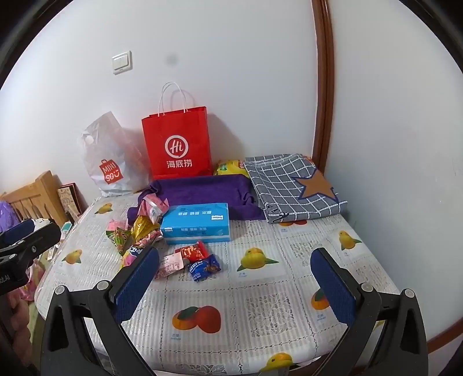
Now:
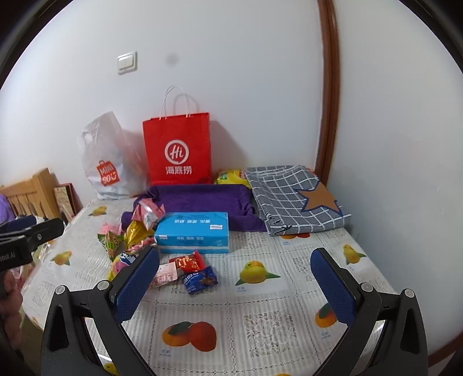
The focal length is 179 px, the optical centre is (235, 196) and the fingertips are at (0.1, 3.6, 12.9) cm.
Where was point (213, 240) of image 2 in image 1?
[215, 229]
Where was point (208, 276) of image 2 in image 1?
[211, 264]
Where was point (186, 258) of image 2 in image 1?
[191, 248]
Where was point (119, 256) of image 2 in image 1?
[129, 250]
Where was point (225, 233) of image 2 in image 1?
[225, 223]
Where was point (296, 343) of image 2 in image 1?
[293, 324]
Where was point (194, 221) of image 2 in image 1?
[197, 213]
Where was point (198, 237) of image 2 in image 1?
[201, 227]
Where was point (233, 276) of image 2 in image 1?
[234, 263]
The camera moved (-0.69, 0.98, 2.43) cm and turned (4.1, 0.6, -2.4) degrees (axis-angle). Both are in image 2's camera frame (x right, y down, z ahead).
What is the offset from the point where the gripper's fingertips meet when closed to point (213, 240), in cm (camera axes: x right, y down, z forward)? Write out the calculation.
Same point in image 1: (215, 229)
Lens distortion: small
Without the rotation = (215, 229) rotated by (-4.1, -0.6, 2.4) degrees = (211, 242)
Disparity in x = 211 - 213 = -2 px, too small to triangulate
Estimated depth ≈ 34.9 cm
Right of the camera = (x - centre x) × depth / focal length = (213 - 235) × 34.9 / 179 = -4.3 cm
Down from the camera = (y - centre y) × depth / focal length = (240 - 196) × 34.9 / 179 = 8.6 cm
From the fingertips = (right, down, depth) - fingertips = (-4.3, 8.6, 34.9) - (0.1, 3.6, 12.9) = (-4.4, 5.0, 22.0) cm
Between the fingers? no
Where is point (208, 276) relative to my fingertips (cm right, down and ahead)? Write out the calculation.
Same point in image 1: (211, 264)
Lens distortion: small
Without the rotation = (211, 264) rotated by (-4.1, -0.6, 2.4) degrees = (205, 278)
Disparity in x = 205 - 208 = -3 px, too small to triangulate
Estimated depth ≈ 29.6 cm
Right of the camera ≈ -4.8 cm
Down from the camera ≈ 14.4 cm
From the fingertips = (right, down, depth) - fingertips = (-4.8, 14.4, 29.6) - (0.1, 3.6, 12.9) = (-4.9, 10.8, 16.7) cm
Between the fingers? no
